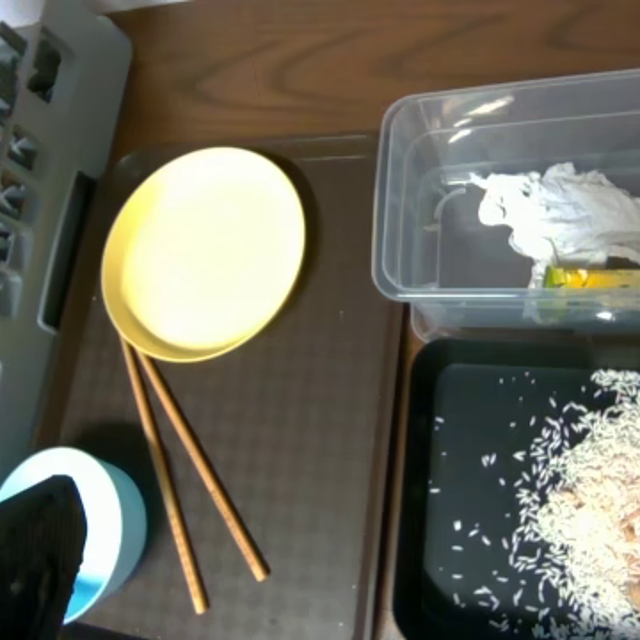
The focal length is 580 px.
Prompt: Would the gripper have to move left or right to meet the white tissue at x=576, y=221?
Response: right

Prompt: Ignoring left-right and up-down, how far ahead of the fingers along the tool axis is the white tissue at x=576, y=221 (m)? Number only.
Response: 0.30

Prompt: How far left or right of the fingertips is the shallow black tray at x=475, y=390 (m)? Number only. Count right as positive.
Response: +0.08

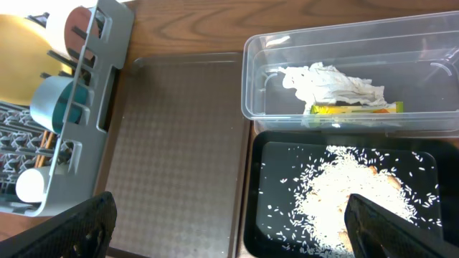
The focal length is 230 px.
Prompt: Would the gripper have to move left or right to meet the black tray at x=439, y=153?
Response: right

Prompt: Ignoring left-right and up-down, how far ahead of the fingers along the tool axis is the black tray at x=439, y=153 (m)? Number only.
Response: 0.21

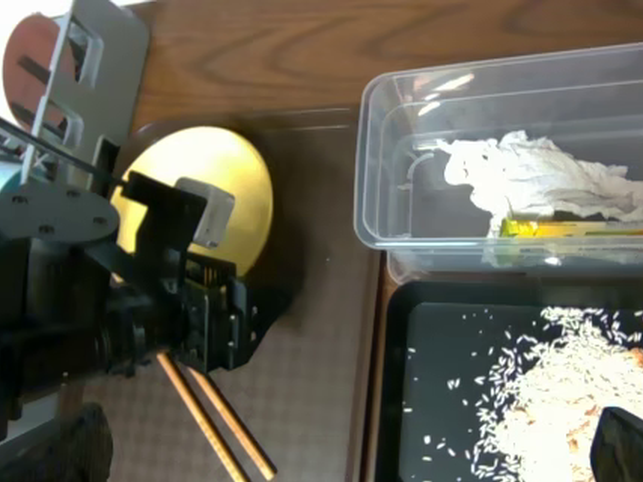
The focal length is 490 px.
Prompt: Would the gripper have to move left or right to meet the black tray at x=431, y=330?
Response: right

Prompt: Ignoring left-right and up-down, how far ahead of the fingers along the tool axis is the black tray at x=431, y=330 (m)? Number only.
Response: 0.27

